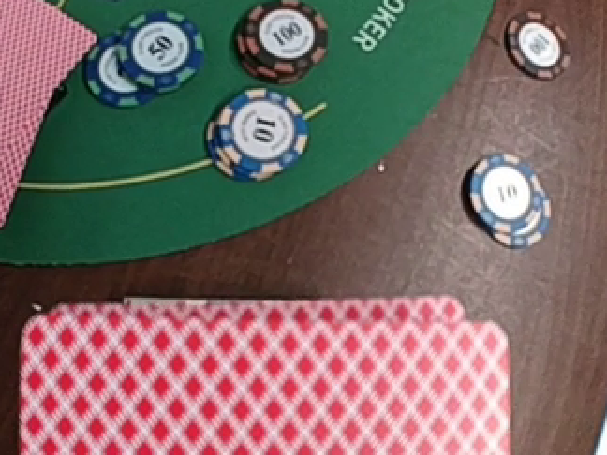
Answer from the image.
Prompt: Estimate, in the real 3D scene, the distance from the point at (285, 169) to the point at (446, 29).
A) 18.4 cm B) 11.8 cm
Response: B

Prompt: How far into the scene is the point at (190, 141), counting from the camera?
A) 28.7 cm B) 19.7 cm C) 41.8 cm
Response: A

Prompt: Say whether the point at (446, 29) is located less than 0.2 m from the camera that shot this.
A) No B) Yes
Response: A

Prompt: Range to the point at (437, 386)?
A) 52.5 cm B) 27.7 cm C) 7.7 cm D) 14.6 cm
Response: C

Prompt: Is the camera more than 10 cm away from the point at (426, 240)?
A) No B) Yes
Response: B

